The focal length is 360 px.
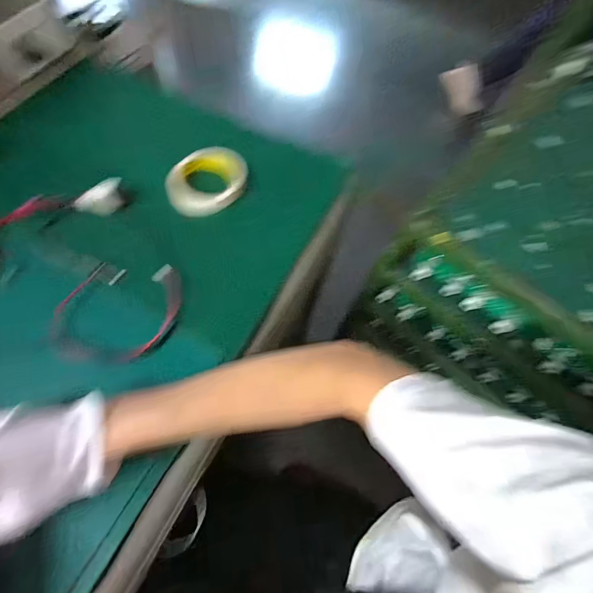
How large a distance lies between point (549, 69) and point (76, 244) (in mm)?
838

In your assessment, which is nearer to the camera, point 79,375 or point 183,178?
point 79,375

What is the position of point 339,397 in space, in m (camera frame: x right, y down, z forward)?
(0.036, 0.089, 0.340)

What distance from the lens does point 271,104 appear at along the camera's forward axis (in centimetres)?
212.8

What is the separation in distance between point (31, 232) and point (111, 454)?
0.330 meters

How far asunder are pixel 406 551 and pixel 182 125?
1.043m

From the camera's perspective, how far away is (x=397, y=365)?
0.358 meters

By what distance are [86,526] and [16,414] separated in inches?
4.71

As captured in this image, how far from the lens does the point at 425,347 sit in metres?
0.690

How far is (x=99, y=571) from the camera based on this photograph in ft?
1.045

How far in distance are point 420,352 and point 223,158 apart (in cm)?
48.7

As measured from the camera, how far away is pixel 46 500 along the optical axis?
0.930ft

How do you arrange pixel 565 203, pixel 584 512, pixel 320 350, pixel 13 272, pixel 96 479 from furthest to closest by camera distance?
pixel 565 203 → pixel 13 272 → pixel 320 350 → pixel 96 479 → pixel 584 512

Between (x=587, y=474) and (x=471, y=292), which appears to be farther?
(x=471, y=292)

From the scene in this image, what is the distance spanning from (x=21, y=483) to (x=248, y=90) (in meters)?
2.327

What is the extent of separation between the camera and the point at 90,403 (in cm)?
31.7

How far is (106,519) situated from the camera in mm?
331

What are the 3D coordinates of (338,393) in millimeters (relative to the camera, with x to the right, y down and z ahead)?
(36, 86, 343)

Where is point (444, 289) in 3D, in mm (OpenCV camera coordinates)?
(221, -14, 581)

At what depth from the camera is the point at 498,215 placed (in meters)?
0.834

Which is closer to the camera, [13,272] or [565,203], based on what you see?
[13,272]

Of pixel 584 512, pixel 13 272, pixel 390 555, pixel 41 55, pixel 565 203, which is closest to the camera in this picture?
pixel 584 512

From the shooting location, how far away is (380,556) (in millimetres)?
491
